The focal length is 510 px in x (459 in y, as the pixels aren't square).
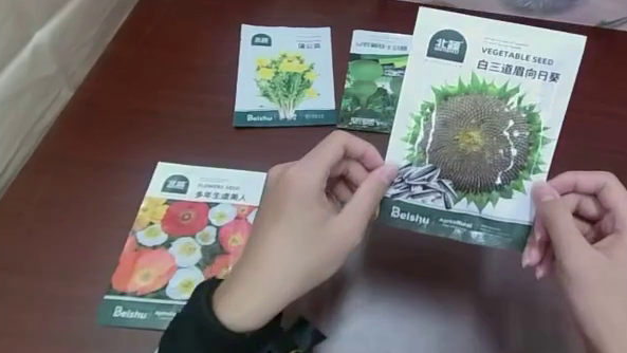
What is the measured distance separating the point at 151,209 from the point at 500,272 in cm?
34.8

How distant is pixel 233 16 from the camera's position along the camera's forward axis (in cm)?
68.2

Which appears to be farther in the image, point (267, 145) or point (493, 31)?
point (267, 145)

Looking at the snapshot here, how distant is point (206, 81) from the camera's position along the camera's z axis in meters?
0.628

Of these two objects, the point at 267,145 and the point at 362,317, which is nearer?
the point at 362,317

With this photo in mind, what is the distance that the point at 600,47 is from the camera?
2.138 ft

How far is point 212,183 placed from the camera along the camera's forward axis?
1.828 ft

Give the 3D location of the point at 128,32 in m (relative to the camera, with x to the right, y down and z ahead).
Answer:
(-0.240, -0.208, 0.680)

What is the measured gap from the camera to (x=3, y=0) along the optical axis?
1.538 ft

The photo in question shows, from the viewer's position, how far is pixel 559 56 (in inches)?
12.17

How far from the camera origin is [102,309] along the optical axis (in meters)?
0.502

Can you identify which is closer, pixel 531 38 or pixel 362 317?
pixel 531 38

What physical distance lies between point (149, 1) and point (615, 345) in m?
0.697

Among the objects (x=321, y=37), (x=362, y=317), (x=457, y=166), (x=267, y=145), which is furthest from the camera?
(x=321, y=37)

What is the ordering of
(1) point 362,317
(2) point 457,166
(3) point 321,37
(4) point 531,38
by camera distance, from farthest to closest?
(3) point 321,37, (1) point 362,317, (2) point 457,166, (4) point 531,38

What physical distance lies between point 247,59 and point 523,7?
1.260 ft

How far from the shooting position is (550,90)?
1.043 feet

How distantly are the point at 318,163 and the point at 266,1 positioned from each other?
0.462 meters

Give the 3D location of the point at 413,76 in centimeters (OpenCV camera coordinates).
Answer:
(6.7, -7.4, 33.6)

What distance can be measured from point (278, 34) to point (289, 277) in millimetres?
436

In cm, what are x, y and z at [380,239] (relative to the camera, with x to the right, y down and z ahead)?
(6.7, 6.8, 51.9)

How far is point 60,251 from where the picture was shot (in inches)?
20.62

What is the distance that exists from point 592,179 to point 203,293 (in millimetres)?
265
